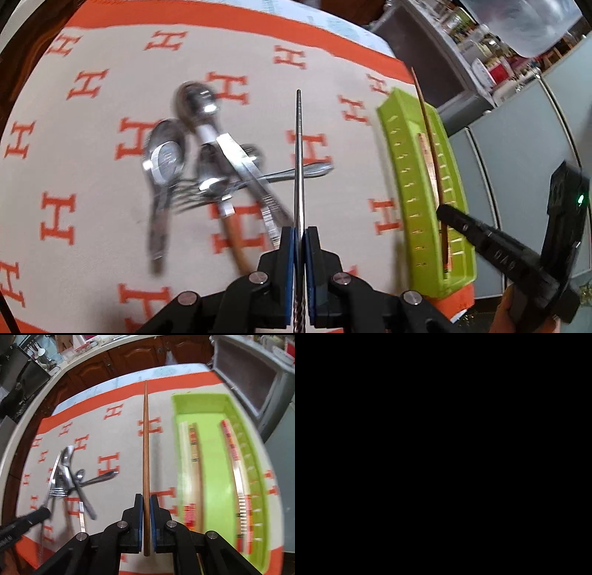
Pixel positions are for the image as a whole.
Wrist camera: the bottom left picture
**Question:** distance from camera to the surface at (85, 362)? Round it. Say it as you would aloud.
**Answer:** Sixty-nine centimetres.

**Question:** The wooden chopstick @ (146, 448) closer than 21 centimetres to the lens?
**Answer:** Yes.

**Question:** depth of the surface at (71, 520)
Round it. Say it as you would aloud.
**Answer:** Twenty centimetres.

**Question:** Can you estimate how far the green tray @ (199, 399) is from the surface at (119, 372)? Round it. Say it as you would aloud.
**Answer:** Eighty-three centimetres.

